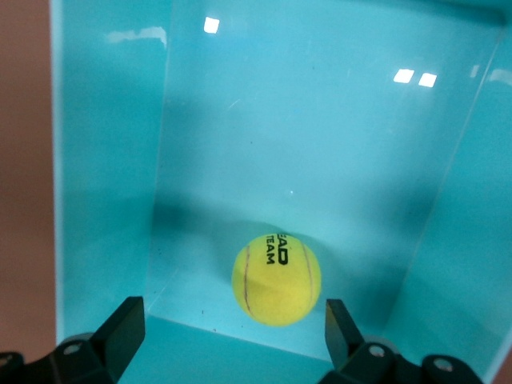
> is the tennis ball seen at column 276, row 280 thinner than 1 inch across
no
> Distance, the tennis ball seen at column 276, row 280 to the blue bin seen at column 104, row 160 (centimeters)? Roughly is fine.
13 centimeters
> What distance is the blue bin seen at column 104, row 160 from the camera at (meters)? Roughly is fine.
0.18 meters
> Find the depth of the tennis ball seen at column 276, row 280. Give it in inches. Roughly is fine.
8 inches
